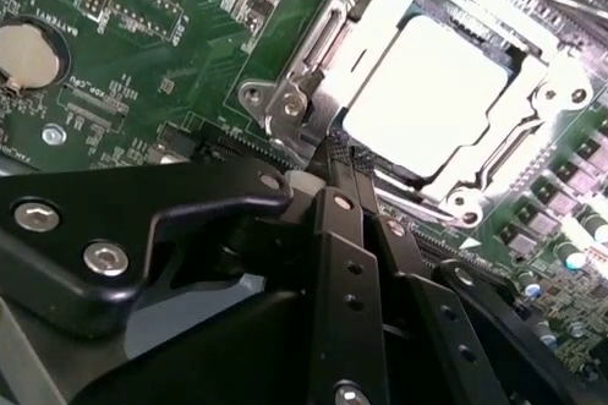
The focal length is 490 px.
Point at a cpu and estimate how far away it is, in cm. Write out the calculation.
Position in the image: (438, 94)
Edge pixels: (389, 158), (469, 42)
Size in the image = √((469 - 389)² + (158 - 42)²) = 141 px
Physical size ≈ 4.3 cm
Distance = focal length · physical size / size in the image = 490 · 4.3 / 141 = 14.9 cm
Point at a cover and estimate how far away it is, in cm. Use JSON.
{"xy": [316, 50], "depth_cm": 14.7}
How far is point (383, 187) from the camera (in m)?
0.176
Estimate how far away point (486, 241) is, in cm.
19.2
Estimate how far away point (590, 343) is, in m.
0.222
